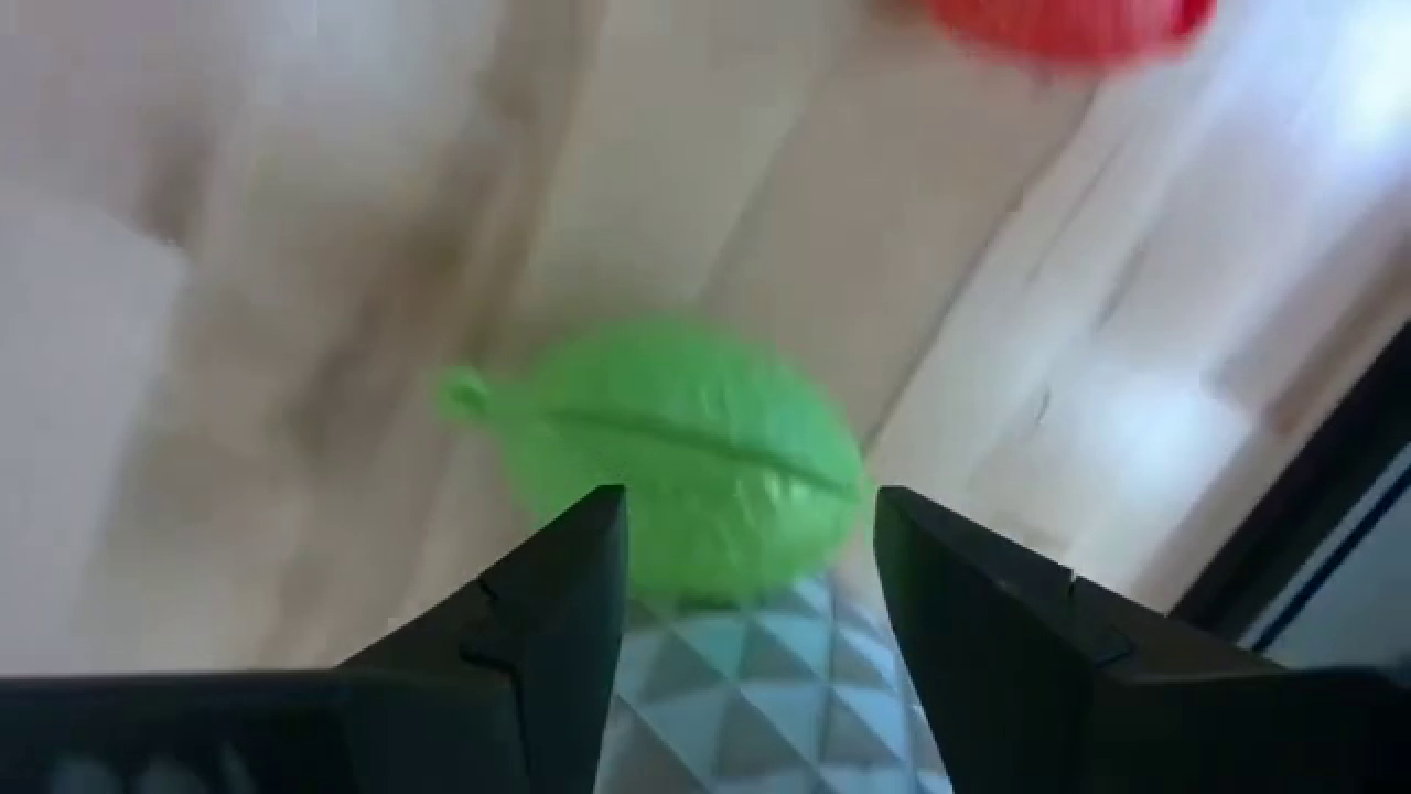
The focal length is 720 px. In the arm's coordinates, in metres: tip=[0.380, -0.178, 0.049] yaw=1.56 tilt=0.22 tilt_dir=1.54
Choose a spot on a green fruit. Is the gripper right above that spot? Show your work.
Green fruit: at (673, 486)
Where the gripper would land: (744, 472)
Gap right in the picture: about -0.012 m
Gap up in the picture: about -0.002 m
Picture right, in the arm's axes = (cos(yaw), sin(yaw)) = (cos(1.56), sin(1.56)) = (0.011, 1.000)
Picture up, in the arm's axes = (-sin(yaw), cos(yaw)) = (-1.000, 0.011)
Move = gap right * picture right + gap up * picture up = -0.012 * (0.011, 1.000) + (-0.002) * (-1.000, 0.011) = (0.002, -0.012) m
New position = tip + move = (0.380, -0.178) + (0.002, -0.012) = (0.382, -0.190) m
Distance to move = sqrt(0.002^2 + (-0.012)^2) = 0.012 m
Lined up (within 0.02 m)? 0.012 < 0.02, so yes
